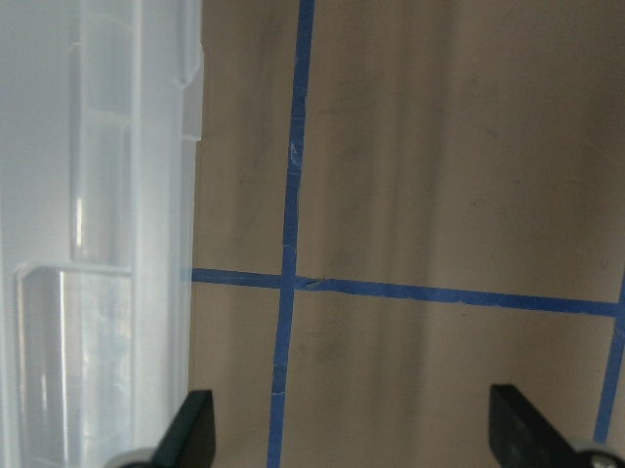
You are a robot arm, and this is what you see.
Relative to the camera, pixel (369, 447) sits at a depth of 0.337 m.
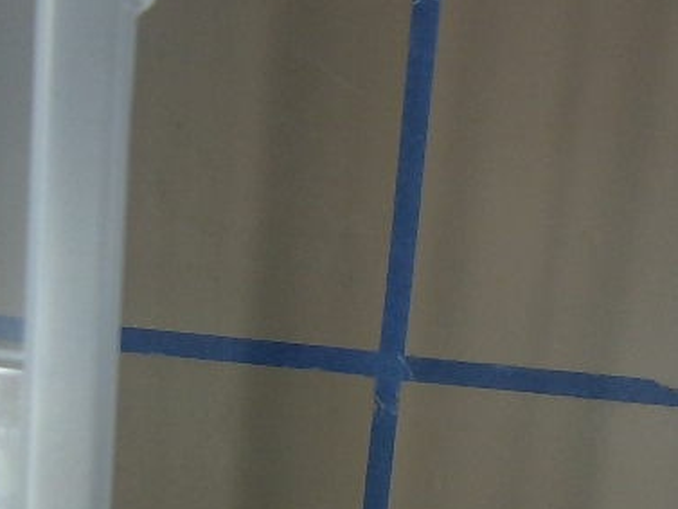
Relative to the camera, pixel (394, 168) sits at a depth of 0.314 m.
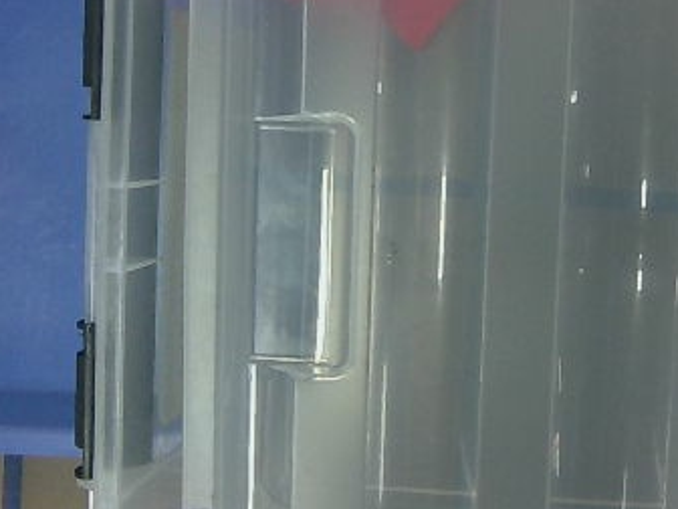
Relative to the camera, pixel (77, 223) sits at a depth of 0.488 m.
